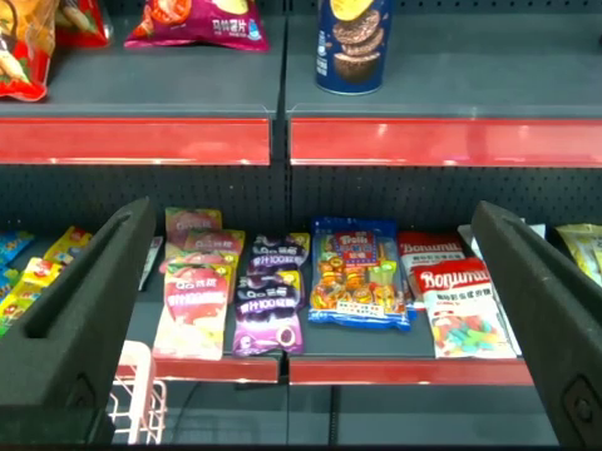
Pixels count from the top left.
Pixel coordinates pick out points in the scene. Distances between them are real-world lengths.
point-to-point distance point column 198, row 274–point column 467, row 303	44.6cm.
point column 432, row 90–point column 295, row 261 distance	42.7cm.
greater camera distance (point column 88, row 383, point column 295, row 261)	Point column 295, row 261.
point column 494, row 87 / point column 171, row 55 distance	34.3cm.
